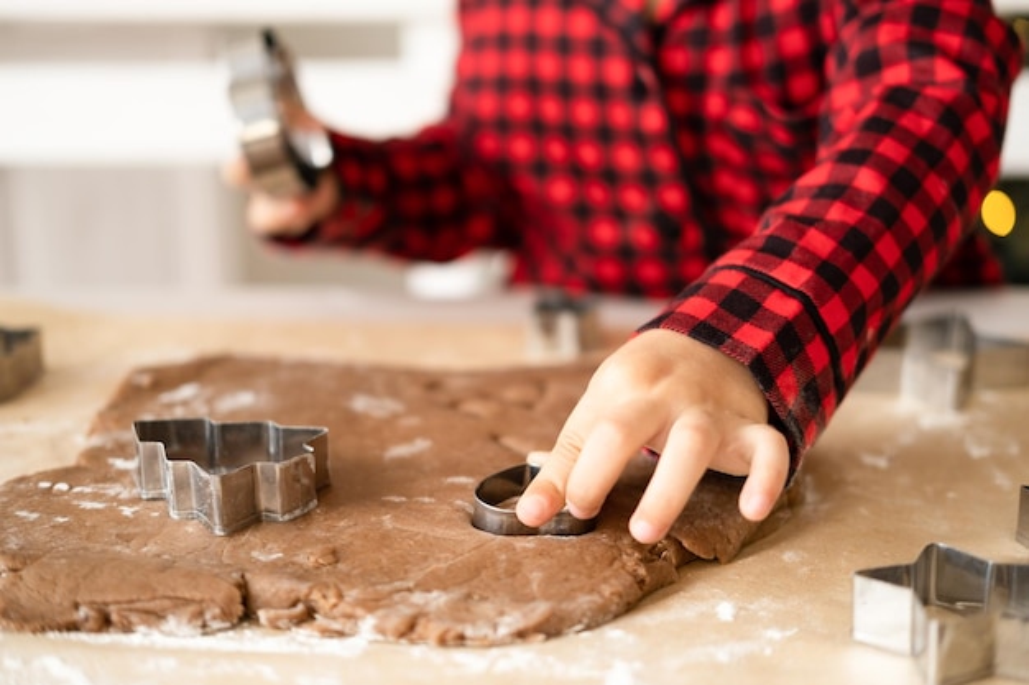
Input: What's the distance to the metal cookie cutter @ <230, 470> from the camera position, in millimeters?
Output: approximately 715 millimeters
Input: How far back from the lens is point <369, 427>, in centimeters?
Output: approximately 77.3 centimeters
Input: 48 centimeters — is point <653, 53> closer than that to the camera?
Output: no
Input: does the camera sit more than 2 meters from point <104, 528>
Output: no
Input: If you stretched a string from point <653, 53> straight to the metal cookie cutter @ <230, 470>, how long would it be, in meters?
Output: approximately 0.395 meters
